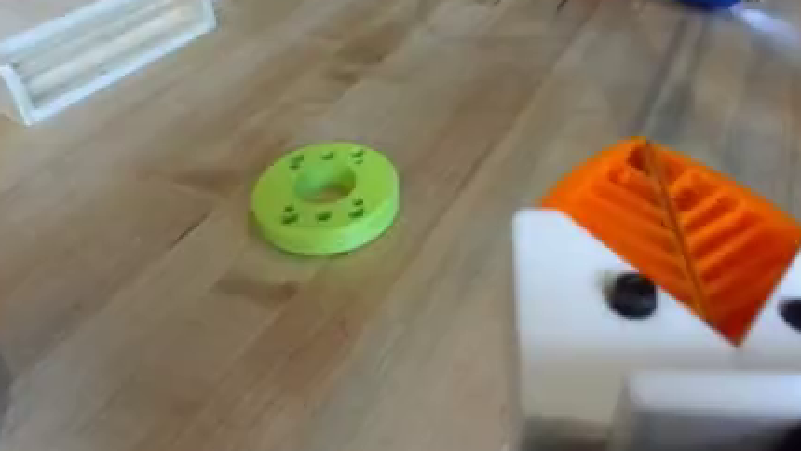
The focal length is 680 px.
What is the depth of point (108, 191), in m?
0.442
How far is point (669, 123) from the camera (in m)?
0.500
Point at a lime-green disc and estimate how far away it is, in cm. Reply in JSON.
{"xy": [326, 191], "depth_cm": 43.2}
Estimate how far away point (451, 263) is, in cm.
38.9
